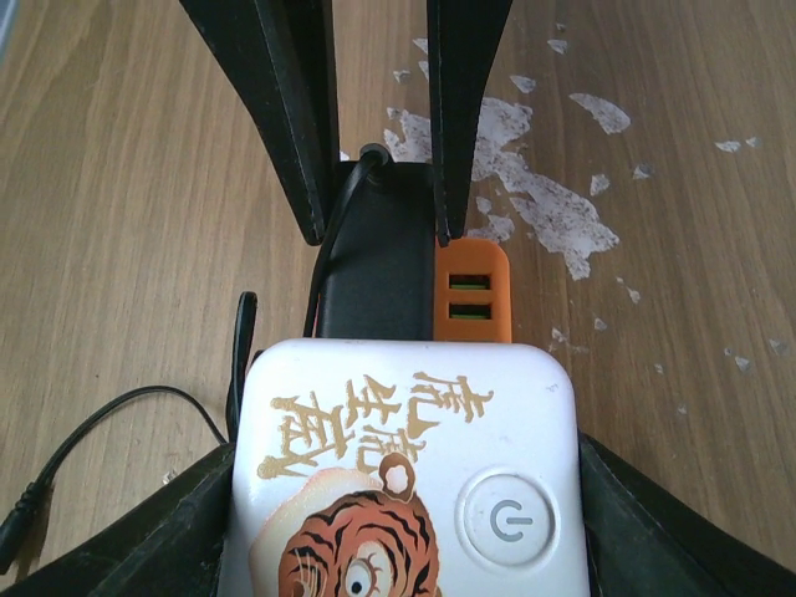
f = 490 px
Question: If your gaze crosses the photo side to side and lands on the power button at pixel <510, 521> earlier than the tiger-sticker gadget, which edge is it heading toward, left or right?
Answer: left

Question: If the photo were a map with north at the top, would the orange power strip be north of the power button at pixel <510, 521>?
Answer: yes

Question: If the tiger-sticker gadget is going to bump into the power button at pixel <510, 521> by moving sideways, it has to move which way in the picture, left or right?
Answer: right

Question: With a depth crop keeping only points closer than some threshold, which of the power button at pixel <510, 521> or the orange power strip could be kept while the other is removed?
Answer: the power button

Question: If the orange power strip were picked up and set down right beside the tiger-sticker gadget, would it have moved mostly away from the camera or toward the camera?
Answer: toward the camera

